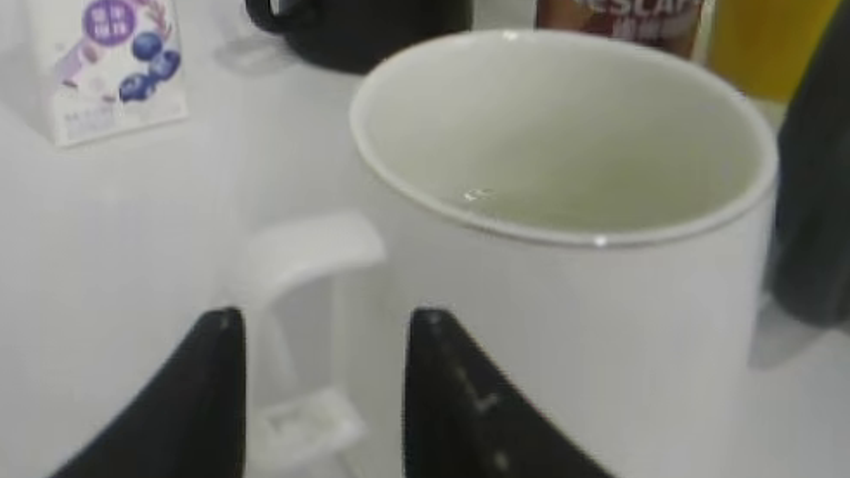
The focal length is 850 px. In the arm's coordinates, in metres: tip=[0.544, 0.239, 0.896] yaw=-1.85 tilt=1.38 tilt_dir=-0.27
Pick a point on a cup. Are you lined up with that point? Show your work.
Cup: at (563, 277)
Going straight down, the gripper lands: below the image
Error right in the image ≈ 0.040 m
Error up in the image ≈ 0.025 m
Image right, in the arm's axes = (cos(yaw), sin(yaw)) = (cos(-1.85), sin(-1.85)) = (-0.276, -0.961)
Image up, in the arm's axes = (-sin(yaw), cos(yaw)) = (0.961, -0.276)
Move = error right × image right + error up × image up = 0.040 × (-0.276, -0.961) + 0.025 × (0.961, -0.276) = (0.013, -0.045) m
Goal = tip + move = (0.544, 0.239) + (0.013, -0.045) = (0.557, 0.194) m
Distance to move = √(0.013² + (-0.045)²) = 0.047 m
Lined up (within 0.02 m)? 0.047 ≥ 0.02, so no
